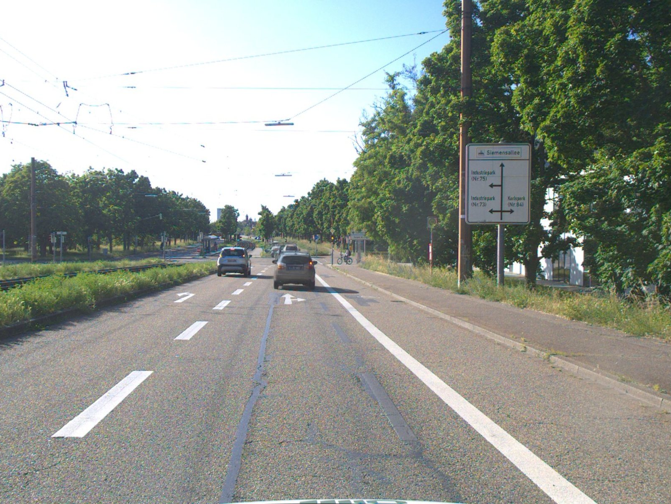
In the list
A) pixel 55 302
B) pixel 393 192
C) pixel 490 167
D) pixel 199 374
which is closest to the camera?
pixel 199 374

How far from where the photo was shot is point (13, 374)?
785 cm

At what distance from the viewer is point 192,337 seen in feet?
37.9

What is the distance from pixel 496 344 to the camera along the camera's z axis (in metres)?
11.6

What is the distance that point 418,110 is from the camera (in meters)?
42.4

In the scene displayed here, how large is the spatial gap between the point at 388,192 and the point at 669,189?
2314 cm

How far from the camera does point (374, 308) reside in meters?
18.4

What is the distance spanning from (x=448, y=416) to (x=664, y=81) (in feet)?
37.6

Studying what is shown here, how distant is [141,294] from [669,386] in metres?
17.1

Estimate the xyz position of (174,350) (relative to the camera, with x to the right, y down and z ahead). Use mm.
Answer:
(-2379, 1383, 9966)

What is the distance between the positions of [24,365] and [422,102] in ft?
122

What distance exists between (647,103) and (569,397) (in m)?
9.98

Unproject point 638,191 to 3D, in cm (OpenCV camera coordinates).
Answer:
(763, -145, 1724)

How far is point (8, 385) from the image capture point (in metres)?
7.30

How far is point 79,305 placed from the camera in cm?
1515

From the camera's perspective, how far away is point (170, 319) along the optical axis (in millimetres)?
14331

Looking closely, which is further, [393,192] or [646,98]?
[393,192]

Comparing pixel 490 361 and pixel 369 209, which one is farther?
pixel 369 209

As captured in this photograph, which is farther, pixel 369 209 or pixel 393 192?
pixel 369 209

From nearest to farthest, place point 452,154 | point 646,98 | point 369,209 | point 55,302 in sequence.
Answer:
point 55,302 < point 646,98 < point 452,154 < point 369,209

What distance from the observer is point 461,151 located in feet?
85.7

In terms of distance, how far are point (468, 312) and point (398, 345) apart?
602 cm

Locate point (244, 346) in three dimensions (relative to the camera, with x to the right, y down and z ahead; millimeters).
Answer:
(-1430, 1403, 10583)
